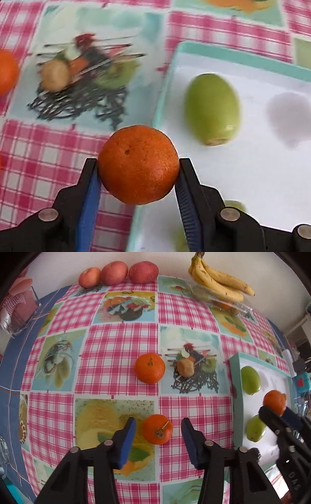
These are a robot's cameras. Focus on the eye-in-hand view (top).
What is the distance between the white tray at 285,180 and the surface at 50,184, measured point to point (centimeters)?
Straight line: 17.7 centimeters.
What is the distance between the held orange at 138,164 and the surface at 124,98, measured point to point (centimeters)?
Straight line: 10.6 centimeters.
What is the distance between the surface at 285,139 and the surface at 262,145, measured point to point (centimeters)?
Straight line: 2.2 centimeters.
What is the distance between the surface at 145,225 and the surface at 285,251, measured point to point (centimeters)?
Straight line: 11.5 centimeters.
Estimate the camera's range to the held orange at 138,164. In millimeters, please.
Close to 101 millimeters.
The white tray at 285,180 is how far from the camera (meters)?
0.185 meters.
